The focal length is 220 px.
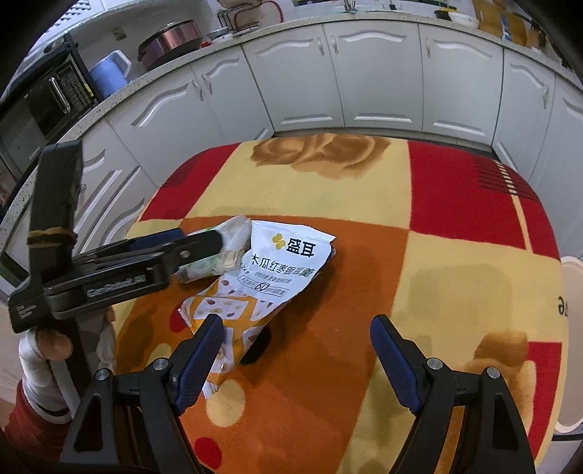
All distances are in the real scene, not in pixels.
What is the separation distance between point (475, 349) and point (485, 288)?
47mm

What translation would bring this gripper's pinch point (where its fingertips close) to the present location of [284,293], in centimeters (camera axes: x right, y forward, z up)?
(-0.7, 1.4, 1.5)

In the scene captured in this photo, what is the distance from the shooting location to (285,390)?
13.0 centimetres

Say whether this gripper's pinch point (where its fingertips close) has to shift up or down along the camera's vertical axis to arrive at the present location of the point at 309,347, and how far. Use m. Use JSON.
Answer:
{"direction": "down", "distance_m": 0.022}

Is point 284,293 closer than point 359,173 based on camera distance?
Yes

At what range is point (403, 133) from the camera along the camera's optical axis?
3.373 ft

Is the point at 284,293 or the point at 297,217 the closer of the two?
the point at 284,293

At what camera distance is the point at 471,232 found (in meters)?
0.147

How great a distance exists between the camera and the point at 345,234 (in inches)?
7.12

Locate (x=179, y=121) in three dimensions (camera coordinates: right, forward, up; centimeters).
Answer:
(-41.9, 63.6, 50.4)

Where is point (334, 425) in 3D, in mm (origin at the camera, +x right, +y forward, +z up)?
(25, 110, -103)

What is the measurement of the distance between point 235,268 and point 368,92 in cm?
121.5

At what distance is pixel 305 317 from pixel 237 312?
47mm

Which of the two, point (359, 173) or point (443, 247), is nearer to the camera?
point (443, 247)

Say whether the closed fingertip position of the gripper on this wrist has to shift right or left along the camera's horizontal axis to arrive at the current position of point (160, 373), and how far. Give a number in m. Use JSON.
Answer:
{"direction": "left", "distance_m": 0.050}

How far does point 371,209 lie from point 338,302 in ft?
0.294

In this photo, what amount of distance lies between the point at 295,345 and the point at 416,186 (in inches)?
7.17

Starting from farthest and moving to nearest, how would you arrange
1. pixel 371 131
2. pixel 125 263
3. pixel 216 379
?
pixel 371 131
pixel 216 379
pixel 125 263

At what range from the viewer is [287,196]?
8.88 inches

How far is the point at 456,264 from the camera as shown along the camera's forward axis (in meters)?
0.139

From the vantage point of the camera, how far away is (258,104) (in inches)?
42.13

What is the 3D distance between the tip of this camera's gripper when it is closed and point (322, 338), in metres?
0.028

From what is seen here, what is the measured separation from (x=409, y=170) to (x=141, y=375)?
267 millimetres

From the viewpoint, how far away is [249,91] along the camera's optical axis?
0.960 m

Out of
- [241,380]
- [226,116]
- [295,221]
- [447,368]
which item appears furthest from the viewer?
[226,116]

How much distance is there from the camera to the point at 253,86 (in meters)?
0.985

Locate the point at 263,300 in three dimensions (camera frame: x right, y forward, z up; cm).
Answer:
(-1.9, 14.3, -2.7)
